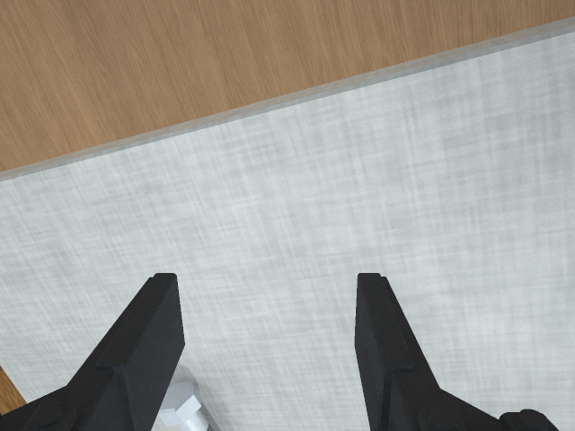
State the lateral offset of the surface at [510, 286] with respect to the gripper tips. Right: 11.1 centimetres
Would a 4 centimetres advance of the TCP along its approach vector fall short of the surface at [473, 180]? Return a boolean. True
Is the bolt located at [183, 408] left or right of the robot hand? Left
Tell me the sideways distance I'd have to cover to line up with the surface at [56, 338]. Left: 16.1 centimetres
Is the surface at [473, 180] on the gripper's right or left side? Right
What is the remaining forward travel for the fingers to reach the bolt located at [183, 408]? 9.6 centimetres
